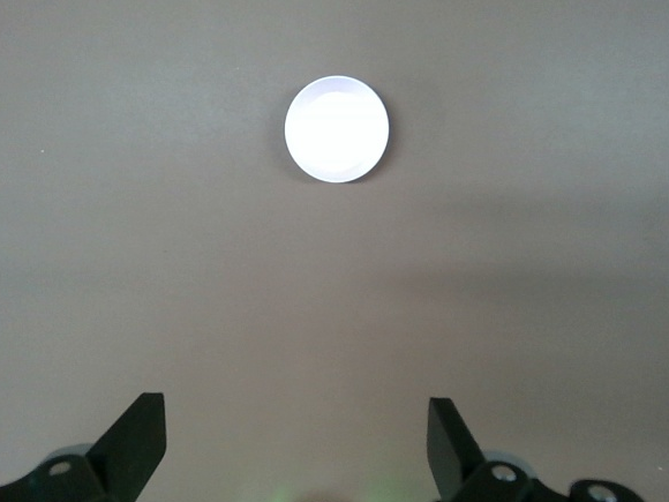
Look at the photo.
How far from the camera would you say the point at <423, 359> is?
Around 0.613 m.
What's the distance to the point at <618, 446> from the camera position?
Somewhere near 0.622 m.
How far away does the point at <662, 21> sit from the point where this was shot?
The point at <662, 21> sits about 0.515 m away.
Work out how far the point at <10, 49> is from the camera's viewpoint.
I'd estimate 0.556 m.
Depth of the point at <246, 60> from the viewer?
Looks like 0.547 m.
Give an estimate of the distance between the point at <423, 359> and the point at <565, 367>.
Looks like 0.190 m.
